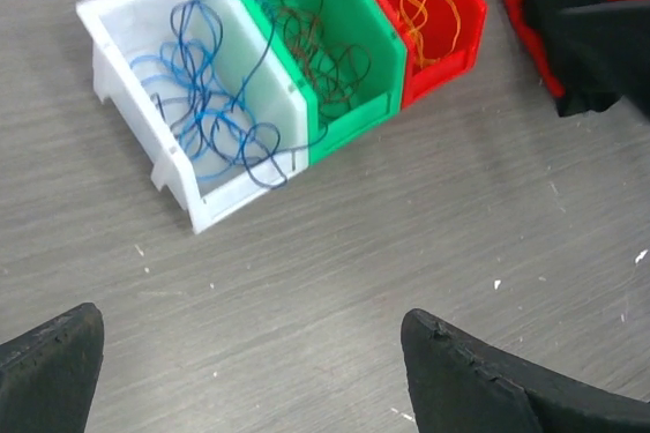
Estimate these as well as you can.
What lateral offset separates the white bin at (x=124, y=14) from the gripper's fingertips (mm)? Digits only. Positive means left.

+98

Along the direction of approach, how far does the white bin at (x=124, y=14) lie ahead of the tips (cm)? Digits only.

29.5

